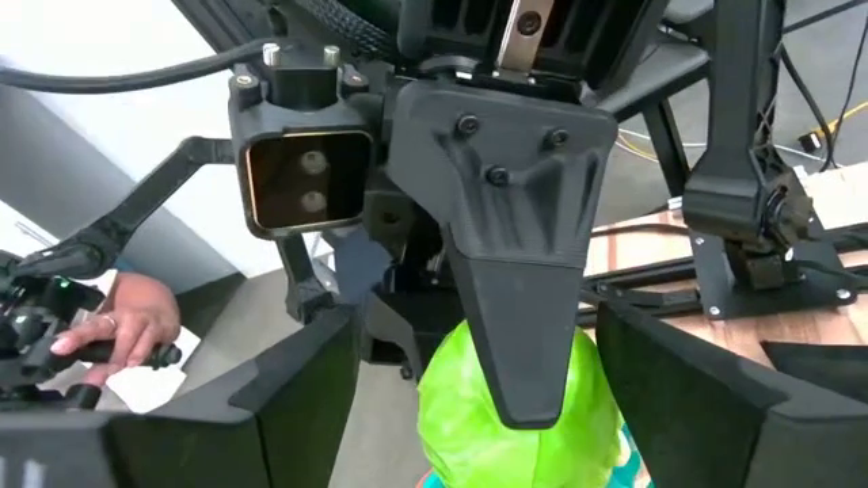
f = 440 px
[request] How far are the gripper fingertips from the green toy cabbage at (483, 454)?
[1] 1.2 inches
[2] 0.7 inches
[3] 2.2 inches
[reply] [1]
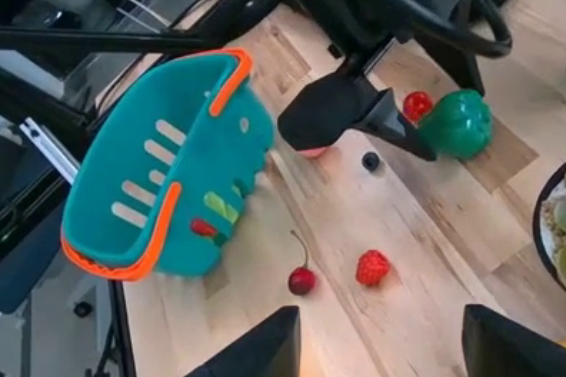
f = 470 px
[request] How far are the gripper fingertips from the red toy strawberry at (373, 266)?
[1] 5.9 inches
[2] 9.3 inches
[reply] [2]
